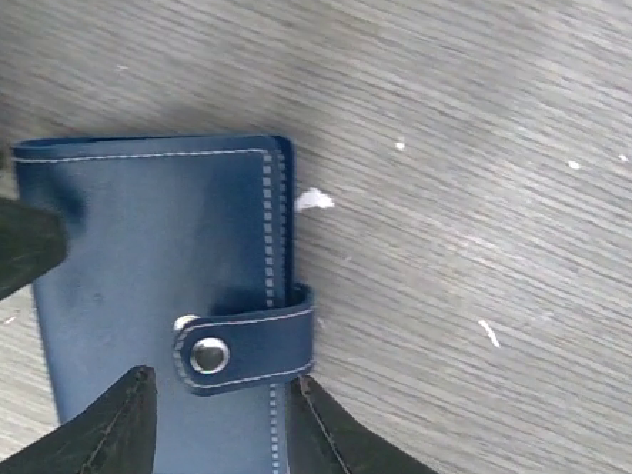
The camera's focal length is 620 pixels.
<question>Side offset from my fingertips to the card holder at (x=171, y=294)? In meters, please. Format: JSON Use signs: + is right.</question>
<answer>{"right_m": -0.013}</answer>
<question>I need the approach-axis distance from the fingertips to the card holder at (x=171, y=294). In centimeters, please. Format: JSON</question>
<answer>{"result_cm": 2.9}</answer>
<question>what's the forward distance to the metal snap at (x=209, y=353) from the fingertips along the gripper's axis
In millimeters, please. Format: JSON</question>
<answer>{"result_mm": 13}</answer>
